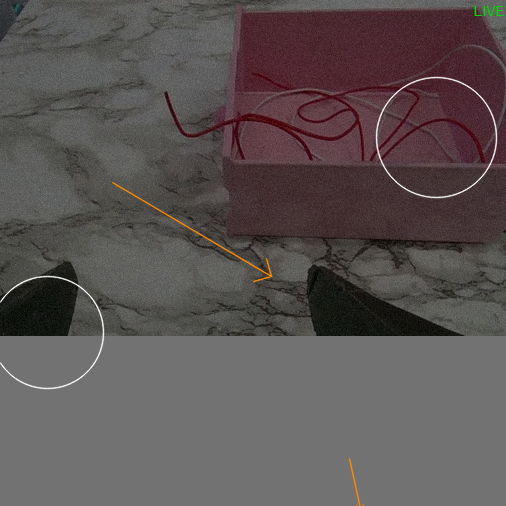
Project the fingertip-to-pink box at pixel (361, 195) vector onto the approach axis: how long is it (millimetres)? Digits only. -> 75
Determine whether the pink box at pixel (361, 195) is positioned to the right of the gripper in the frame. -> yes
